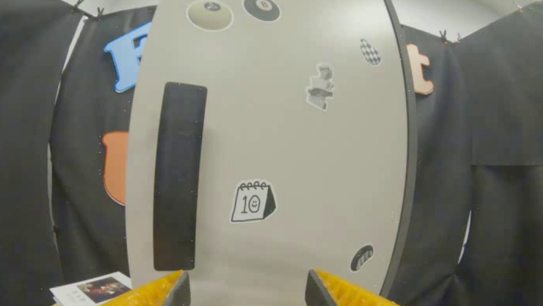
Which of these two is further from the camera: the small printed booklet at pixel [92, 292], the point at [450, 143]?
The point at [450, 143].
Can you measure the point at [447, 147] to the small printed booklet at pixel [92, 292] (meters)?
Approx. 1.305 m.
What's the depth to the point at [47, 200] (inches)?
Approx. 27.5 in.
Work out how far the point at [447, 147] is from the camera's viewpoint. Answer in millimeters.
Approx. 833 mm.
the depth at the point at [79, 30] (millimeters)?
Approx. 799 mm.
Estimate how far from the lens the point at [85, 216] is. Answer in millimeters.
Approx. 745 mm.
